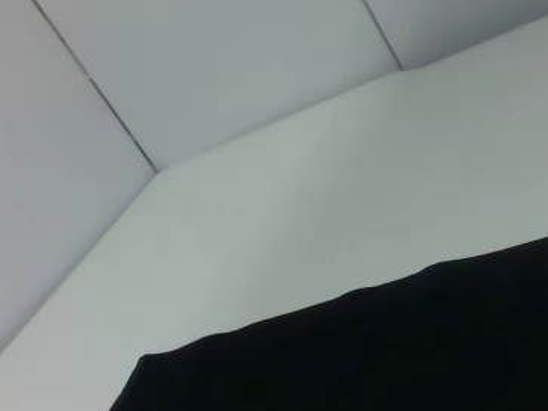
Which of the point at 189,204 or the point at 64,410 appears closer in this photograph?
the point at 64,410

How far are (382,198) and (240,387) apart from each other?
222mm

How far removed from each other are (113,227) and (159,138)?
13.1 cm

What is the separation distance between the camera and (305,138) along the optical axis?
100.3 centimetres

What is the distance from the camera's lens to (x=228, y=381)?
0.649m

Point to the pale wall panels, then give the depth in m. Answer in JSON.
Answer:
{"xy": [86, 29], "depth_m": 1.102}

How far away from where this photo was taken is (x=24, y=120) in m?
1.070

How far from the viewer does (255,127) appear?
111.9cm

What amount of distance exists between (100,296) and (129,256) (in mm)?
69

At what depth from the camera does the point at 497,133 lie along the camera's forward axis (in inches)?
29.47

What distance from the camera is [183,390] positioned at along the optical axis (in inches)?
26.62

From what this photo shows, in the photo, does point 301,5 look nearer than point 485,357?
No

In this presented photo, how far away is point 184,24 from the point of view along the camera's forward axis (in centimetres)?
105.4

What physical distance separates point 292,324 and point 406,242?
0.344 ft

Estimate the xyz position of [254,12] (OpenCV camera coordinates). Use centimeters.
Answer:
(-2.2, -21.1, 101.6)

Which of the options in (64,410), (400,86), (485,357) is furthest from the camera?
(400,86)

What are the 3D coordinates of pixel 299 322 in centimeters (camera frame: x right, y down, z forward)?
(1.9, 8.6, 66.6)

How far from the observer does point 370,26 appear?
980 mm
